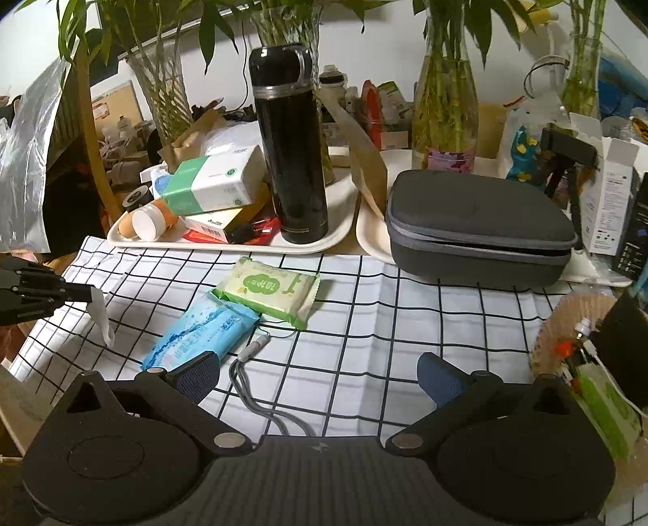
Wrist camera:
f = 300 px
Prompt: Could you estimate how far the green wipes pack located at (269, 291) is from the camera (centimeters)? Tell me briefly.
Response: 31.5 centimetres, roughly.

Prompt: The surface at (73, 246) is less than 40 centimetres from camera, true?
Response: No.

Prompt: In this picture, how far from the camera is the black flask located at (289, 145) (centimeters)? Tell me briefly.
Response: It's 29.8 centimetres away.

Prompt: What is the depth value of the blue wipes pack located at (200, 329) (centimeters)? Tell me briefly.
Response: Looks like 29.6 centimetres.

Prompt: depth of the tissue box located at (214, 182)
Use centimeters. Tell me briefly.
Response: Estimated at 36.2 centimetres.

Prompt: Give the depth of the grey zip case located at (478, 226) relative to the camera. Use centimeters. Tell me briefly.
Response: Approximately 25.6 centimetres.

